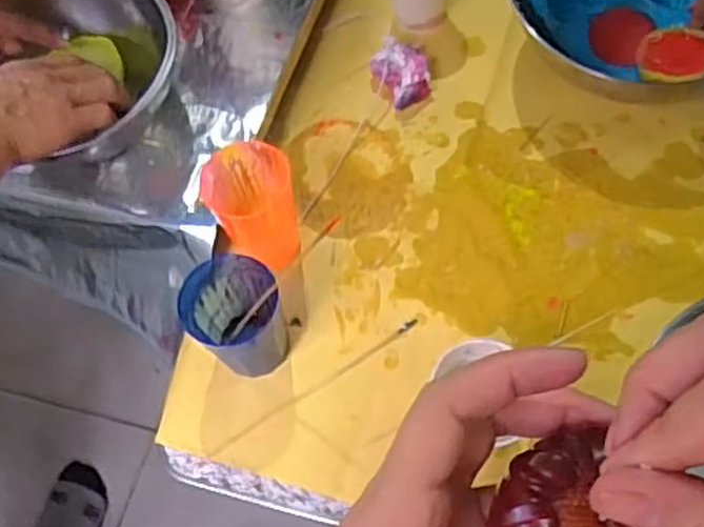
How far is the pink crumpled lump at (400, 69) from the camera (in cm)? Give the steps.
Opposite edges: (384, 42), (425, 99)
Actual size ~ 6.6 cm
Size in pixels = sqrt((425 - 384)**2 + (99 - 42)**2) = 70 px
Focal length ~ 780 px
Distance from the camera = focal length * actual size / size in pixels = 780 * 6.6 / 70 = 73.5 cm
